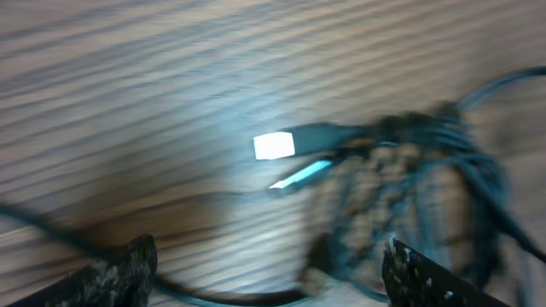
Looking through the camera, pixel <346, 206> is about fifteen centimetres away.
In camera coordinates, pixel <218, 109> has a depth of thirteen centimetres.
The depth of pixel <281, 271> is thirteen centimetres.
The camera sees pixel <414, 30> at a depth of seventeen centimetres.
The z-distance from the camera to pixel <192, 103> is thirteen centimetres.
